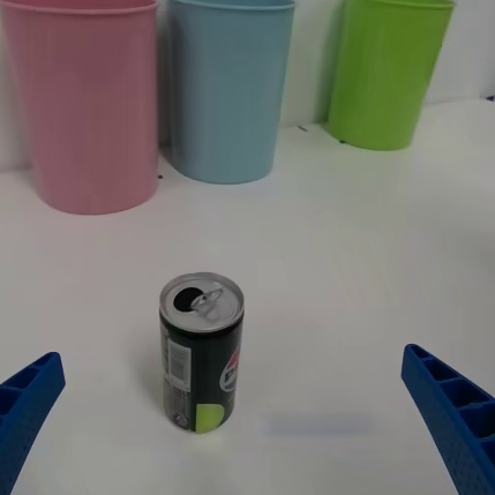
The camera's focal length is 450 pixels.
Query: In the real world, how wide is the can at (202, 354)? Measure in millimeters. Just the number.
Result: 48
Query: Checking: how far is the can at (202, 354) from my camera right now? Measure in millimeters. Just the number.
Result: 267
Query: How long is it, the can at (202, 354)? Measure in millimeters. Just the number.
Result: 112
